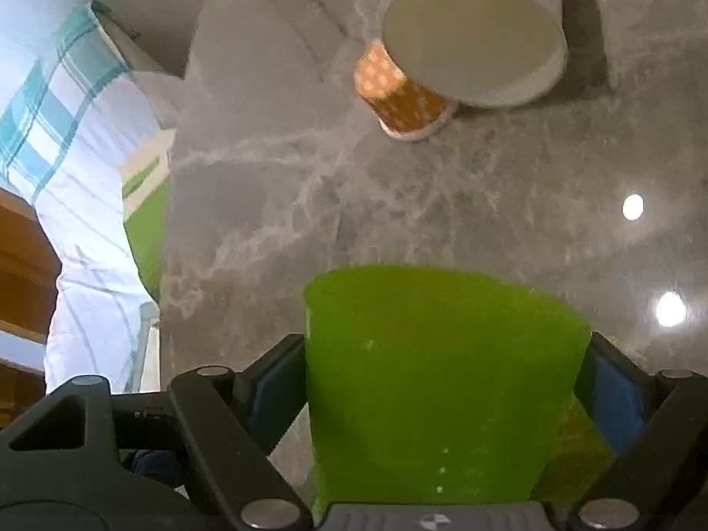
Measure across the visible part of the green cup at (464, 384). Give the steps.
Physical size ≈ 5.7 cm
Endpoints: (308, 384), (573, 384)
Apparent size = 573 - 308 = 265 px
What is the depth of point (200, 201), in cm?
35.8
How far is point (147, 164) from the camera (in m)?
0.599
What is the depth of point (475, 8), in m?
0.195
